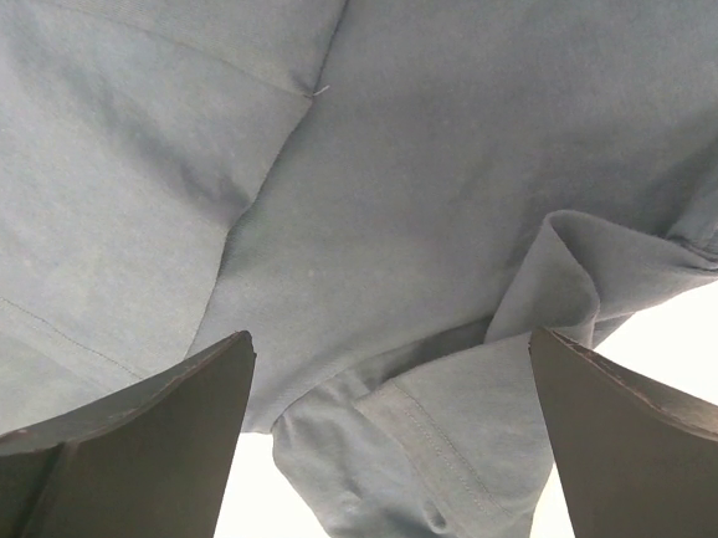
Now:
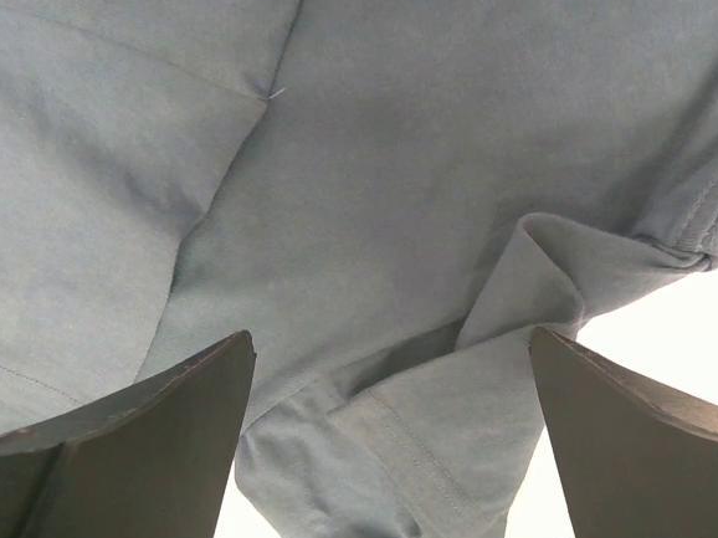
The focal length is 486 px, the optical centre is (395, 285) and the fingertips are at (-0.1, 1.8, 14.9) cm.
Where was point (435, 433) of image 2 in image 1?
[456, 425]
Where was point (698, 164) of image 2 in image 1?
out of view
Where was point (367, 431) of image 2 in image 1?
[391, 420]
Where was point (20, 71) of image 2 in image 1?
[93, 69]
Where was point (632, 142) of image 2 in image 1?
[675, 142]
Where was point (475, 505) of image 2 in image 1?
[494, 500]
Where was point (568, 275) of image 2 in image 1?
[589, 273]
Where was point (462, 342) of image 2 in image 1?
[489, 337]
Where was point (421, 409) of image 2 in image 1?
[444, 401]
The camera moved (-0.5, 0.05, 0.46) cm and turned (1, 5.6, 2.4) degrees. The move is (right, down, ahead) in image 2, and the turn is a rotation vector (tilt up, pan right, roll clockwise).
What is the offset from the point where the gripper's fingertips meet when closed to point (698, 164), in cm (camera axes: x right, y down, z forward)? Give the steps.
In image 1: out of view, so can't triangulate
Depth by eye ≈ 13.1 cm
Right of the camera = (x − centre x) × depth / focal length = (698 − 395) × 13.1 / 486 = 8.2 cm
Down from the camera = (y − centre y) × depth / focal length = (164 − 285) × 13.1 / 486 = -3.3 cm
Offset = (right, down, depth) − fingertips = (8.2, -3.3, 13.1) − (-0.1, 1.8, 14.9) = (8.3, -5.1, -1.8) cm
Between the fingers? no
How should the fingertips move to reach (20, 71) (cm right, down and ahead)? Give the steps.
In image 1: (93, 69)
Lens distortion: small
Without the rotation = (93, 69) rotated by (-1, -5.6, -2.4) degrees = (16, 79)
Shift in y = 79 − 71 = 8 px, too small to triangulate
Depth by eye ≈ 15.1 cm
Right of the camera ≈ -11.8 cm
Down from the camera ≈ -6.7 cm
Offset = (right, down, depth) − fingertips = (-11.8, -6.7, 15.1) − (-0.1, 1.8, 14.9) = (-11.7, -8.5, 0.2) cm
Between the fingers? no
